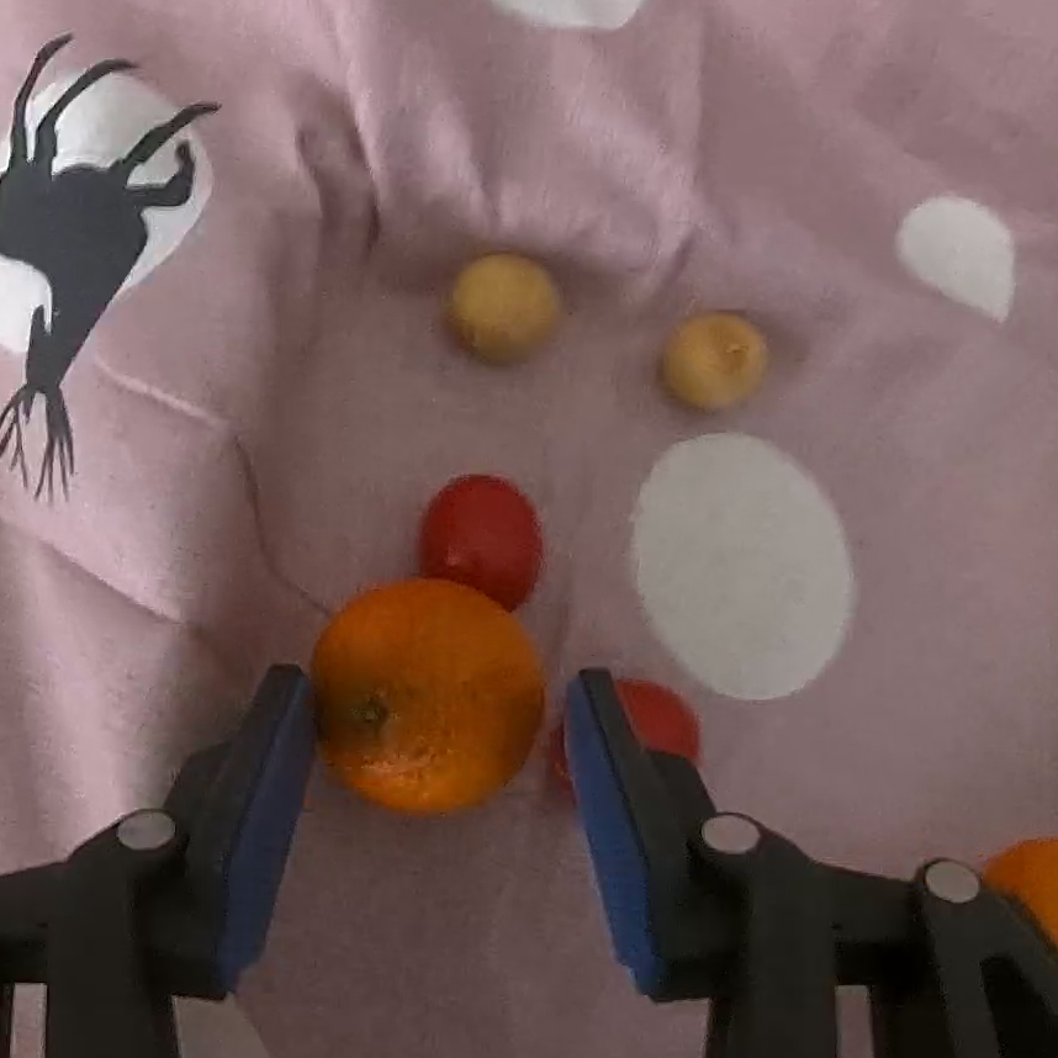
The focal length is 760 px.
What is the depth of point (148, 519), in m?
0.12
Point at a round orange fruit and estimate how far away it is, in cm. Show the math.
Pixel: (426, 675)
Edge pixels: (415, 580), (444, 811)
Size in the image = sqrt((444 - 415)**2 + (811 - 580)**2) = 233 px
Real size ~ 4.0 cm
Depth = focal length * real size / size in the image = 760 * 4.0 / 233 = 13.0 cm
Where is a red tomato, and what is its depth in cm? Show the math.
Pixel: (481, 530)
Edge pixels: (426, 512), (541, 559)
Size in the image = sqrt((541 - 426)**2 + (559 - 512)**2) = 124 px
Real size ~ 2.5 cm
Depth = focal length * real size / size in the image = 760 * 2.5 / 124 = 15.3 cm
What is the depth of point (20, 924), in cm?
6.4
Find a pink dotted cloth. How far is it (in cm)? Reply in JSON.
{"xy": [919, 35], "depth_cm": 17.8}
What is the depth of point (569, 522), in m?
0.17
